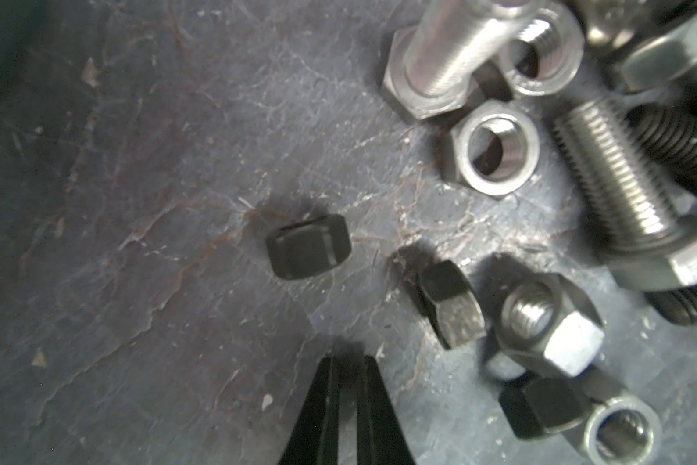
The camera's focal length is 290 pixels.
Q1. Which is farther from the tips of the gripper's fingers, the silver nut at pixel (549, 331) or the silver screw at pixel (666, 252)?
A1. The silver screw

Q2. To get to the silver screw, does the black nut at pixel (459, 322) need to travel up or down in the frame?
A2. Up

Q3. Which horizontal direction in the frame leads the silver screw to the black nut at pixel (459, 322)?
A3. Left

